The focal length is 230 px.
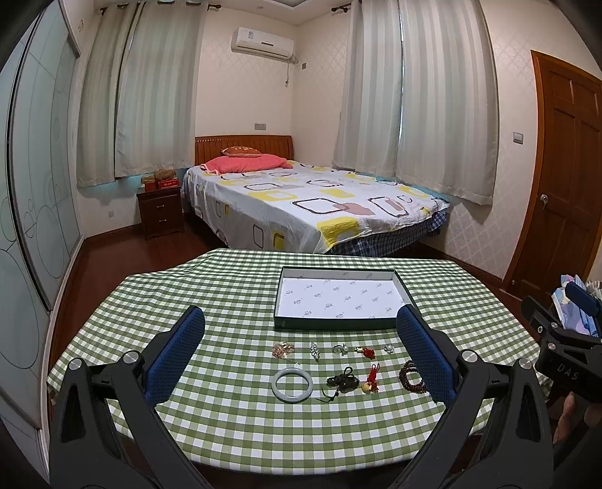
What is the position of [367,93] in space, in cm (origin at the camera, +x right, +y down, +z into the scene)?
(64.4, -146.4, 186.2)

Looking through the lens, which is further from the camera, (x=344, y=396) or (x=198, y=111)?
(x=198, y=111)

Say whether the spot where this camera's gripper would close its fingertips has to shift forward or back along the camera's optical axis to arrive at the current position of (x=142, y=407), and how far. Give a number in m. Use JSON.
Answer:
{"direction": "back", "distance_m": 0.088}

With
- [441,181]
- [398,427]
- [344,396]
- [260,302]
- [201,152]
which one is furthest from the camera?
[201,152]

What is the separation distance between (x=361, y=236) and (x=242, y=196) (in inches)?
27.73

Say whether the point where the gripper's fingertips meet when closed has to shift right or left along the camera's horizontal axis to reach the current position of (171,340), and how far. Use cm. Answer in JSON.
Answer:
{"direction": "left", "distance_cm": 5.3}

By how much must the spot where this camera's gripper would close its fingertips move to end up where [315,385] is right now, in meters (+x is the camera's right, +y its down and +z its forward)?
(0.025, 0.210, 0.213)

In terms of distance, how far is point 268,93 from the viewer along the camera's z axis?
261.7cm

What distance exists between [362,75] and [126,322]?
2.559 metres

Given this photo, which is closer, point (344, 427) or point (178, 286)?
point (344, 427)

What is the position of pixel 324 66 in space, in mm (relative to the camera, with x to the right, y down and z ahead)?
(296, -2194, 2272)

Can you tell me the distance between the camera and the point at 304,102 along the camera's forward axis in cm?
270.1

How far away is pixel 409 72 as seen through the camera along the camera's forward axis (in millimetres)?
1478

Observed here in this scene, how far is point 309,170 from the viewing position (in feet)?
7.812

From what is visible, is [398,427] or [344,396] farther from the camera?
[344,396]

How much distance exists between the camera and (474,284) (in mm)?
626

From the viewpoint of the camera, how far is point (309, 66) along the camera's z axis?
2.436 m

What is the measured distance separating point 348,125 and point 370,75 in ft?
2.008

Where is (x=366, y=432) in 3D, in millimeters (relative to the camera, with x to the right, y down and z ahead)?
(99, 287, 253)

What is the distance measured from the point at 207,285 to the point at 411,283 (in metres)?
0.592

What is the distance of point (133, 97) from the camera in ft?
4.968

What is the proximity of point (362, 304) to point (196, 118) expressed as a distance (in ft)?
8.624

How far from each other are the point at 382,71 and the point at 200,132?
206.2 centimetres

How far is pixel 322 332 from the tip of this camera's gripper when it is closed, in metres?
0.373

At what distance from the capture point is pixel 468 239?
5.215 ft

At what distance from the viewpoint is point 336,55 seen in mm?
2091

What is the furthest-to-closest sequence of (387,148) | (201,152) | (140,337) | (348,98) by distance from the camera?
(201,152)
(348,98)
(387,148)
(140,337)
